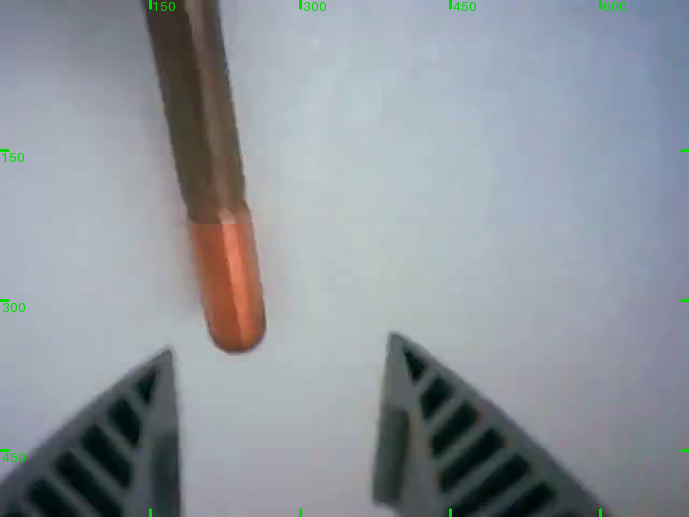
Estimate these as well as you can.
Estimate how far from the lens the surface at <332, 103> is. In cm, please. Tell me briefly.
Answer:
Depth: 22.4 cm.
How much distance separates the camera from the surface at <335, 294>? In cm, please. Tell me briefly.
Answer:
19.0 cm or so.
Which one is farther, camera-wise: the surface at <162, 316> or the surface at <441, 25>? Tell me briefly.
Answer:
The surface at <441, 25> is deeper.
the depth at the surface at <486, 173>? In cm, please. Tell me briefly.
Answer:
That's 21.5 cm.
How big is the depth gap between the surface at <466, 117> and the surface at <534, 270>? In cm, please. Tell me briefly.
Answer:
Depth difference is 3.0 cm.
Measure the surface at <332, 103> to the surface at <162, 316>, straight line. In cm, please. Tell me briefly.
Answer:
approx 11.9 cm
